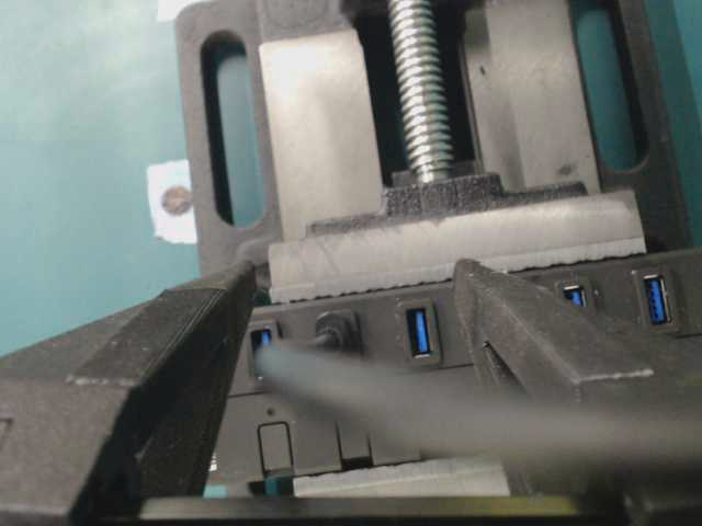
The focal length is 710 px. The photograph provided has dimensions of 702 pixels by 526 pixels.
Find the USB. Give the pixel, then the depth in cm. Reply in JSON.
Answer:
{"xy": [337, 327], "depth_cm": 18.7}

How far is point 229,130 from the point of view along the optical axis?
255 millimetres

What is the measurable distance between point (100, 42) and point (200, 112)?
0.05 m

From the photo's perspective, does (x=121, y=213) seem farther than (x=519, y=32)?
Yes

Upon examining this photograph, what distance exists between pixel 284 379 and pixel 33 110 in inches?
5.85

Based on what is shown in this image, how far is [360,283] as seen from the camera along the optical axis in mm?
191

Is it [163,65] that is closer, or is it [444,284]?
[444,284]

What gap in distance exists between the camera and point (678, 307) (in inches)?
7.26

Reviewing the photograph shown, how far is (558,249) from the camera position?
189 mm

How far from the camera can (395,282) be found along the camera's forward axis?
0.19 m

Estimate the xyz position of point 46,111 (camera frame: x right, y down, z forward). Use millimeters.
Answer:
(-108, -58, 257)

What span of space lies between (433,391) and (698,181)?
5.01 inches

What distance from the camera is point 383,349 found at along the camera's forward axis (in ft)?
0.62

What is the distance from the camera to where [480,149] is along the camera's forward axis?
21.9 centimetres

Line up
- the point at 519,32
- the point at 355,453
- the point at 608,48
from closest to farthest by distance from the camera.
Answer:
the point at 355,453 → the point at 519,32 → the point at 608,48

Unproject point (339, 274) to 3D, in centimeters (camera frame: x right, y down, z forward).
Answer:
(-0.2, 0.1, 19.2)

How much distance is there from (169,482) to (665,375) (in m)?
0.08

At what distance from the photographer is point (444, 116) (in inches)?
8.13
